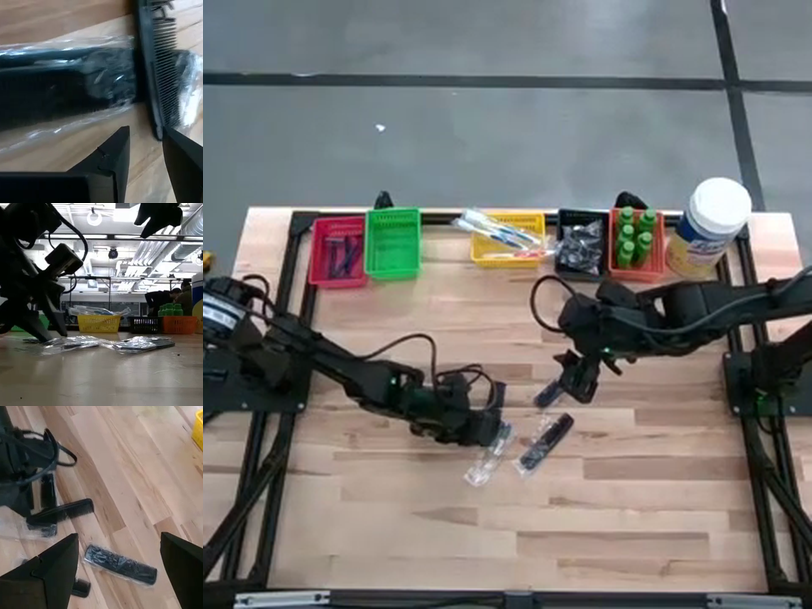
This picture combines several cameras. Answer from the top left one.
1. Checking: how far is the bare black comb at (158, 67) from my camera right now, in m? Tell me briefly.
The distance between the lens and the bare black comb at (158, 67) is 0.099 meters.
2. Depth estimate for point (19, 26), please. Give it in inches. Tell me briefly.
The camera is separated from point (19, 26) by 2.6 inches.
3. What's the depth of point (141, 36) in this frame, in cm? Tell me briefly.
The camera is separated from point (141, 36) by 8.8 centimeters.
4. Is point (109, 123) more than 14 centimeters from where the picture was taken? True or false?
false
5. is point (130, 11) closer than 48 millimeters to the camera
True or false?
false
